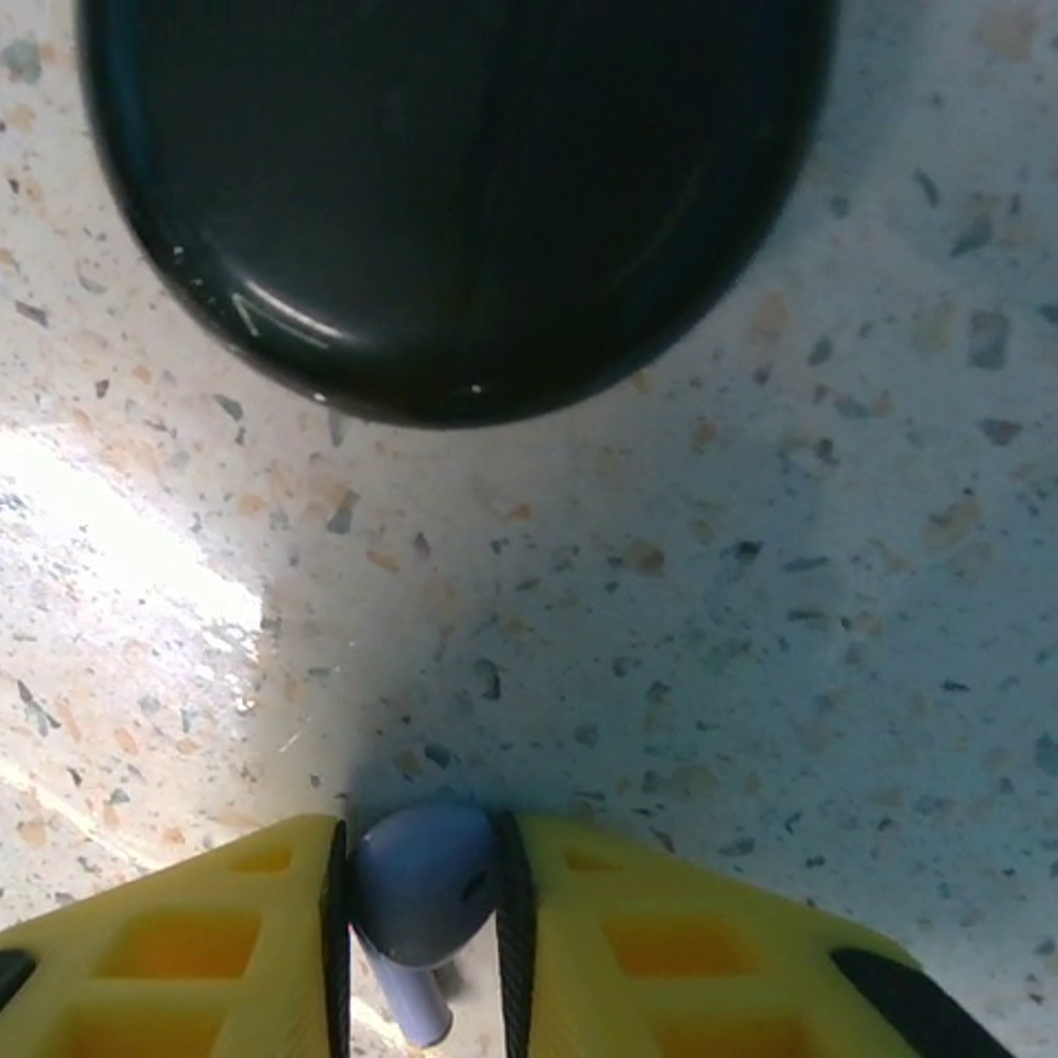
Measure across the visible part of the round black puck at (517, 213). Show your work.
Real size: about 4.4 cm
Edge pixels: (122, 213), (779, 213)
Apparent size = 779 - 122 = 657 px
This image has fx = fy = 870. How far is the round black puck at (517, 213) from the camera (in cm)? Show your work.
Distance from the camera = focal length * real size / apparent size = 870 * 4.4 / 657 = 5.8 cm
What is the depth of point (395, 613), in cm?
8.5
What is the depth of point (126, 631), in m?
0.091
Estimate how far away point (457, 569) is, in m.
0.083
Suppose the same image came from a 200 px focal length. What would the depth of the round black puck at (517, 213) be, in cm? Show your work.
Distance from the camera = focal length * real size / apparent size = 200 * 4.4 / 657 = 1.3 cm
